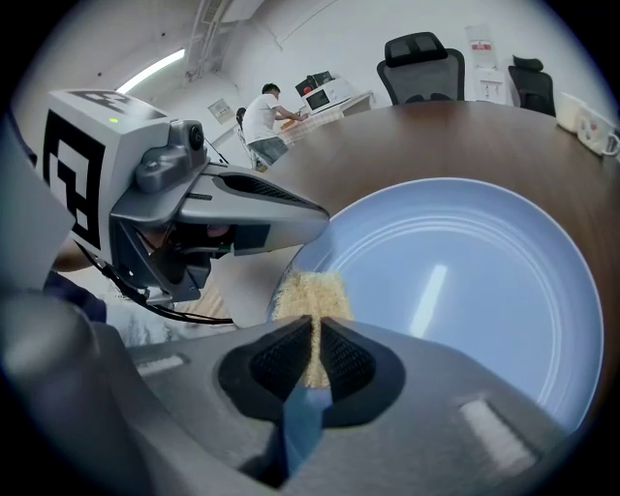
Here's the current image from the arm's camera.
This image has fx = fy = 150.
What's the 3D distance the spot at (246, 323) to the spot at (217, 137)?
About 423.7 cm.
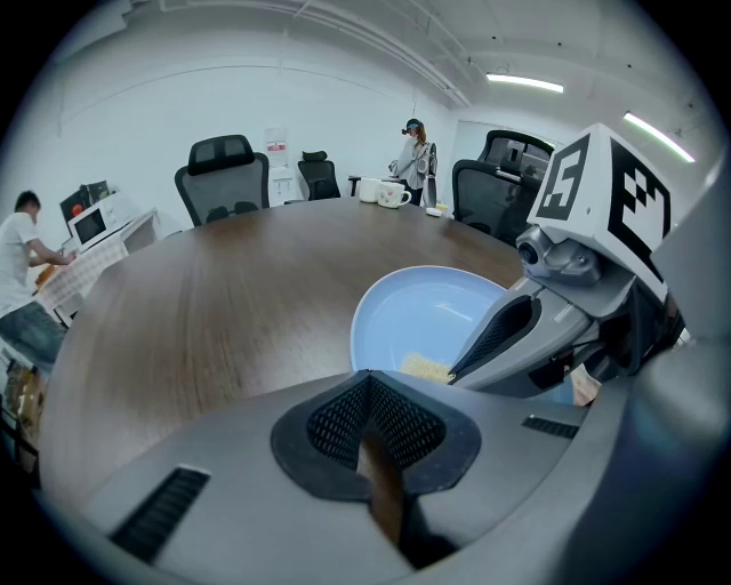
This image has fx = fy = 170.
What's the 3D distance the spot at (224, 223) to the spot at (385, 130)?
About 356.0 cm.
